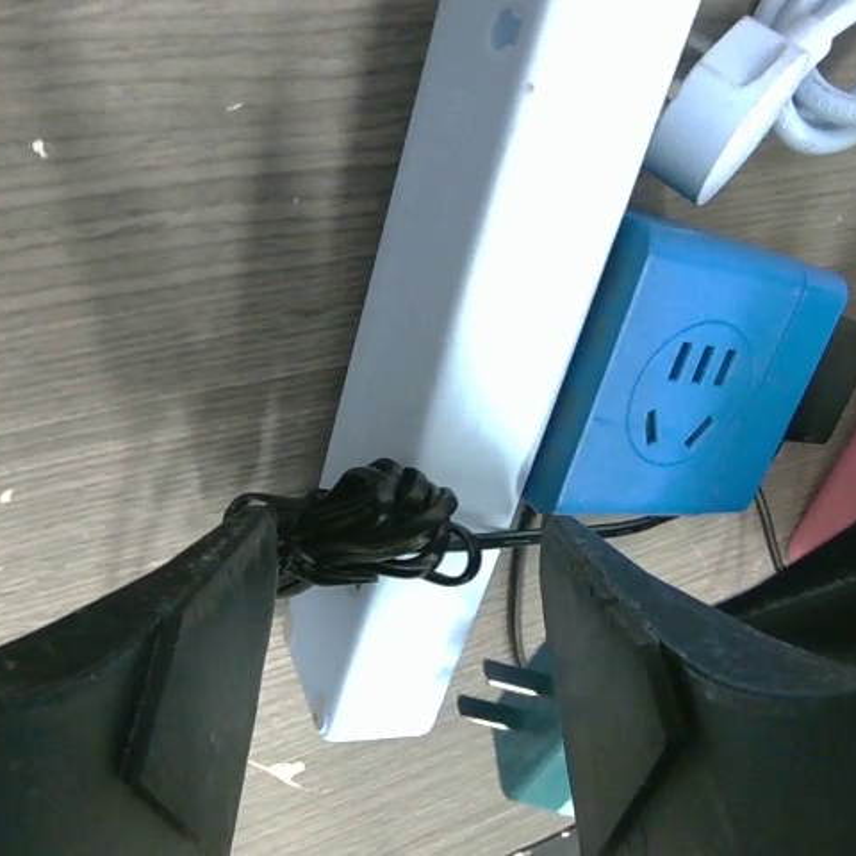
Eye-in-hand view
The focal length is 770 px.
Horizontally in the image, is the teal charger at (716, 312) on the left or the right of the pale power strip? Right
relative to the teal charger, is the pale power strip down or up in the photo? Up
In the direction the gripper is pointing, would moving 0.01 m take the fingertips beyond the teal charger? No
